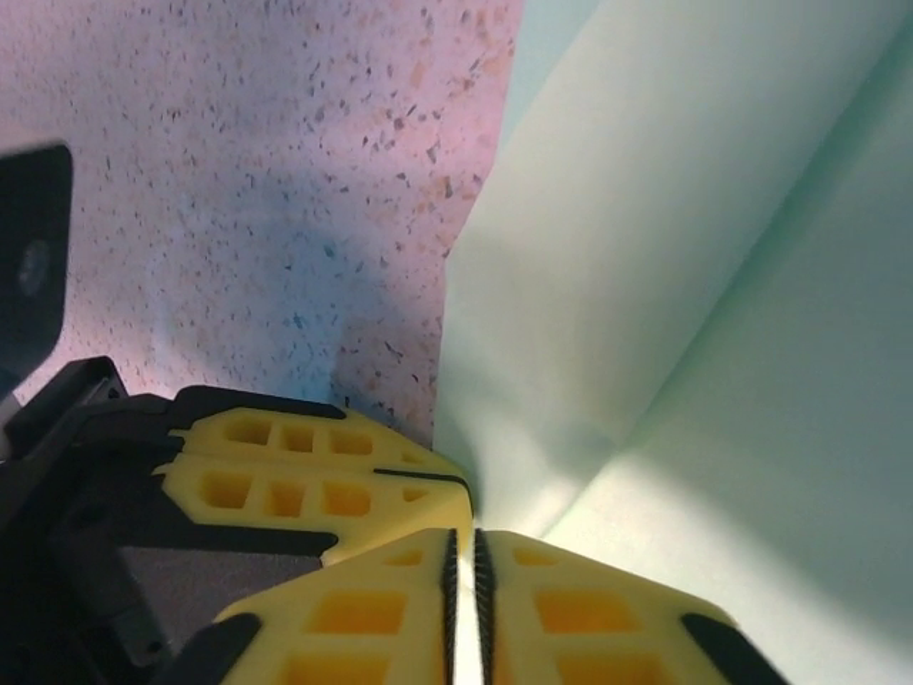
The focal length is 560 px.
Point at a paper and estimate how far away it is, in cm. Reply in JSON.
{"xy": [658, 150], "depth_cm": 9.4}
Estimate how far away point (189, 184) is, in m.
0.194
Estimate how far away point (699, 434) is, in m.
0.099
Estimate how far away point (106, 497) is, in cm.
10.1
